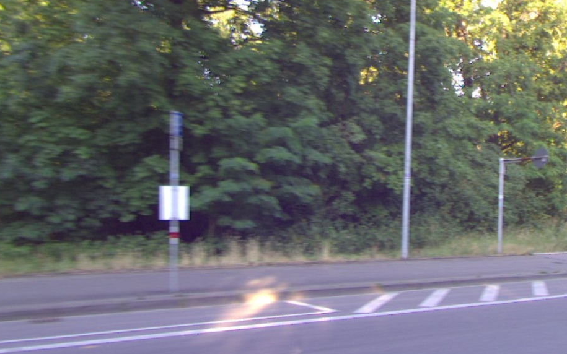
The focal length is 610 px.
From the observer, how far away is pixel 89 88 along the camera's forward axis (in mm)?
15955

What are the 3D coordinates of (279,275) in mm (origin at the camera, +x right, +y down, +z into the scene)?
(-64, 1984, 12735)

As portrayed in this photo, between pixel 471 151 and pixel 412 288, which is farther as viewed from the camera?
pixel 471 151

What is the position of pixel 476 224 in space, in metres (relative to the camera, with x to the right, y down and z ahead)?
(7.27, 1.71, 22.31)

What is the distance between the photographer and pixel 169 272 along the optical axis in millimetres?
13083

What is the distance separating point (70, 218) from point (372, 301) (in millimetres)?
8113

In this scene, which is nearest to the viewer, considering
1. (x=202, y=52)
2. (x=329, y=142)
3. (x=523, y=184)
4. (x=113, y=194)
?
(x=113, y=194)

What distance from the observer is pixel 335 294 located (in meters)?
11.1

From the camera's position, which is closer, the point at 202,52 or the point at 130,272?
the point at 130,272

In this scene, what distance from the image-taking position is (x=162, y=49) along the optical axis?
55.5ft

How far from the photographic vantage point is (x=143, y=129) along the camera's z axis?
16850mm

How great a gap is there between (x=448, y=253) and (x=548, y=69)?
1792 cm

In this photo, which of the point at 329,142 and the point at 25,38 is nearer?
the point at 25,38

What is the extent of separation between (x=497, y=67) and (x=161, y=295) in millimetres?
17838

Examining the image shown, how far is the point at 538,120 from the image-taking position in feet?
90.1

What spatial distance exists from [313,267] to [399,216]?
7.93m

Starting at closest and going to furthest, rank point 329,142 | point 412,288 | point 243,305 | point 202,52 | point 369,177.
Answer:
point 243,305 < point 412,288 < point 202,52 < point 329,142 < point 369,177

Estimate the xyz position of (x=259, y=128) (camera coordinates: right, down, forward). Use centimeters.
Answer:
(-55, -117, 1560)

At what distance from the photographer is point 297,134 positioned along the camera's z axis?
1614 cm

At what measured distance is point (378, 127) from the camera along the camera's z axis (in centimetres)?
1956

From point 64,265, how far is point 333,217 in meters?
8.35

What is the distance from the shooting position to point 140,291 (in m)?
10.8

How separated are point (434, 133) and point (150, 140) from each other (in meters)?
9.12
